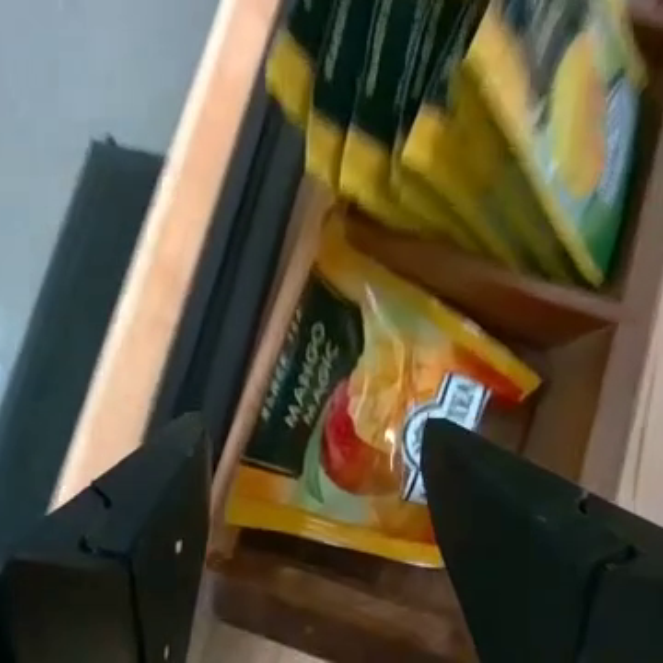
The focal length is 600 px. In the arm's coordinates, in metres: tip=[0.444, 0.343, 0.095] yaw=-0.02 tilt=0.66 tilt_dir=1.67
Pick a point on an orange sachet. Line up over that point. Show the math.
Orange sachet: pixel (367, 415)
Going straight down, the gripper lands at: (326, 460)
Error right in the image: about 0.010 m
Error up in the image: about 0.010 m
Image right, in the arm's axes = (cos(yaw), sin(yaw)) = (cos(-0.02), sin(-0.02)) = (1.000, -0.020)
Image up, in the arm's axes = (-sin(yaw), cos(yaw)) = (0.020, 1.000)
Move = error right * image right + error up * image up = 0.010 * (1.000, -0.020) + 0.010 * (0.020, 1.000) = (0.010, 0.010) m
New position = tip + move = (0.444, 0.343) + (0.010, 0.010) = (0.454, 0.353) m
Length of the move = sqrt(0.010^2 + 0.010^2) = 0.014 m
Lined up already (within 0.02 m)? 0.014 < 0.02, so yes
